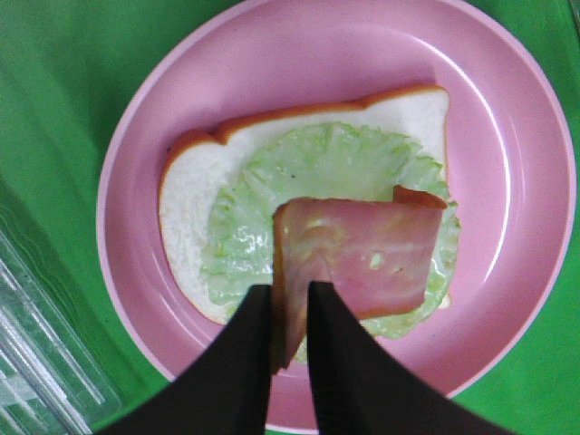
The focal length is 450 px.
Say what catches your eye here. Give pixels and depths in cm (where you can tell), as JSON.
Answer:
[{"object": "white bread slice", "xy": [195, 173], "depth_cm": 18.8}, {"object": "pink bacon strip", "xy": [362, 258]}, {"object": "pink plate", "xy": [299, 54], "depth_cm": 19.2}]

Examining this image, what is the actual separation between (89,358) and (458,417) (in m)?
0.213

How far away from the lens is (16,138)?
0.197 meters

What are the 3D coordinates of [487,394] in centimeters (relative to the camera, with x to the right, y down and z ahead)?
(11.8, 11.7, 26.7)

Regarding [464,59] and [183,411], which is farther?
[464,59]

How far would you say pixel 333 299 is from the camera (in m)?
0.105

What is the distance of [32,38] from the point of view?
0.616 feet

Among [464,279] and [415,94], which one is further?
[464,279]

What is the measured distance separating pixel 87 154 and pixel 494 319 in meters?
0.212

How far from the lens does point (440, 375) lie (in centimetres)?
23.0

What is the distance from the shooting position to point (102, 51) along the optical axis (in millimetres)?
192

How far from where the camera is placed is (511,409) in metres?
0.273

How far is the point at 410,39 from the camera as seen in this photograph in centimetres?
19.2

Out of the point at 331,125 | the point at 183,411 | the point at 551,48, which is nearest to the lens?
the point at 183,411

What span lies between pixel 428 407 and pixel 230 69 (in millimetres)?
156

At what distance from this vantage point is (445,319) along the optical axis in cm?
24.0

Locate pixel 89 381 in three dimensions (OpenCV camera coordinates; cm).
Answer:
(-10.2, 9.4, 23.1)

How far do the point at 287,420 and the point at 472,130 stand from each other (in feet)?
0.543
